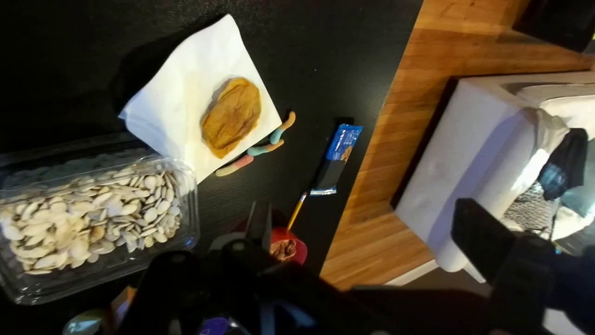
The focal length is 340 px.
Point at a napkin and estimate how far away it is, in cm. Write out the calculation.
Location: (161, 114)
Opposite edges: (146, 142), (255, 67)
Size in pixels = sqrt((255 - 146)**2 + (142 - 67)**2) = 132 px
Real size ~ 14.6 cm
Depth = focal length * real size / size in pixels = 340 * 14.6 / 132 = 37.6 cm
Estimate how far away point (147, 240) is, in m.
0.407
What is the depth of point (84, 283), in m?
0.388
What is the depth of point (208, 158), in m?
0.431
